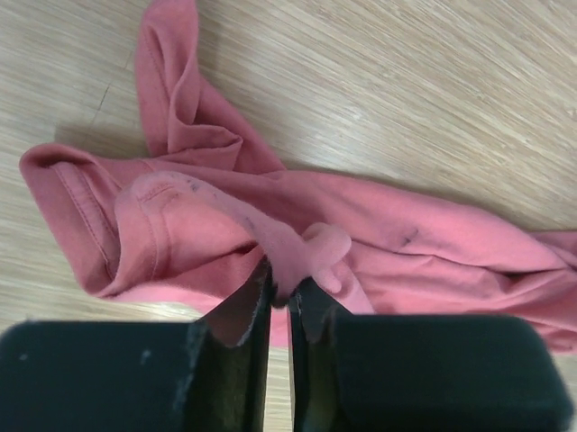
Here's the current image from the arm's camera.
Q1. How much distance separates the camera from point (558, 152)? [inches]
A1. Depth: 11.9 in.

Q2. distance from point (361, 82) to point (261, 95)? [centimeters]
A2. Close to 6.8 cm.

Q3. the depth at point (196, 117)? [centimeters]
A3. That's 22.0 cm.

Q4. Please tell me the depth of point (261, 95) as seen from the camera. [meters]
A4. Depth: 0.229 m.

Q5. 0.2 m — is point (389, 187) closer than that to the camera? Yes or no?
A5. No

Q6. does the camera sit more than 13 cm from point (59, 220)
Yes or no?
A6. Yes

